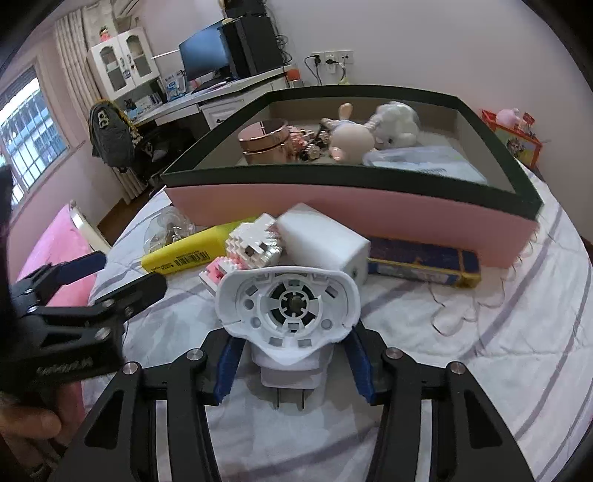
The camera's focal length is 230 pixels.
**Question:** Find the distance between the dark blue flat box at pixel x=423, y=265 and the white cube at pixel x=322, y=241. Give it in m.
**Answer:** 0.06

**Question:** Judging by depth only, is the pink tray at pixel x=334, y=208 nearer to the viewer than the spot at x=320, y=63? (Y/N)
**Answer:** Y

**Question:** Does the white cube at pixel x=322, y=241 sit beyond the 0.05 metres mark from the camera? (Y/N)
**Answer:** Y

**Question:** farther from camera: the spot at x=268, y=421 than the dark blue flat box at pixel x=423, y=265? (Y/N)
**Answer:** N

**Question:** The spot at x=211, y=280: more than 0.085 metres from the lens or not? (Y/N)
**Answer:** Y

